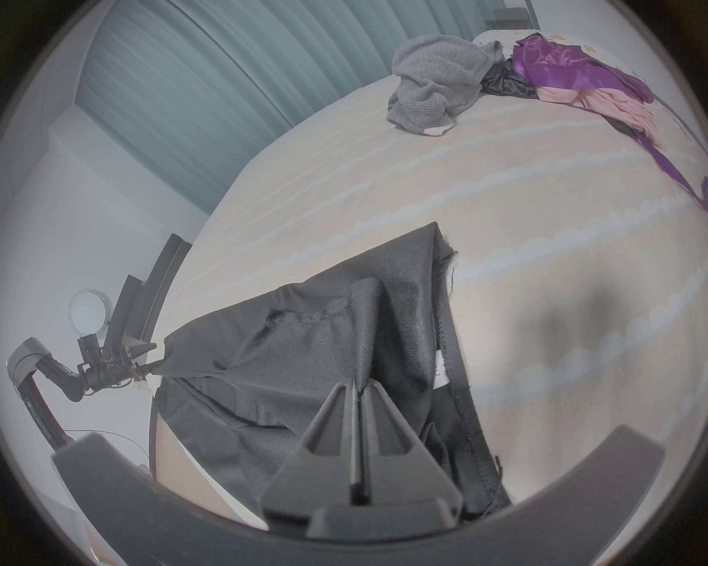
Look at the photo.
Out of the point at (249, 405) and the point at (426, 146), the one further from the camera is the point at (426, 146).
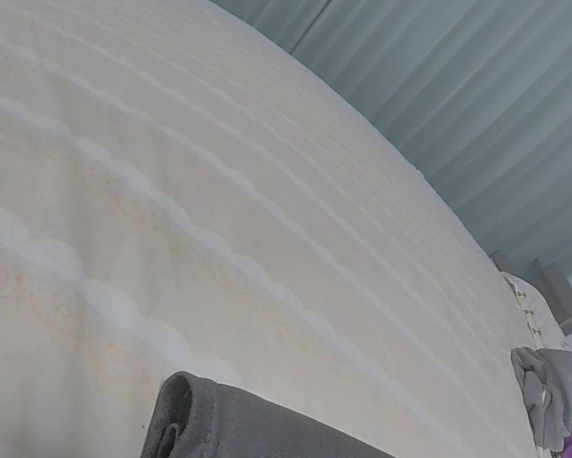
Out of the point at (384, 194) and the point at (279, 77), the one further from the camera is the point at (279, 77).
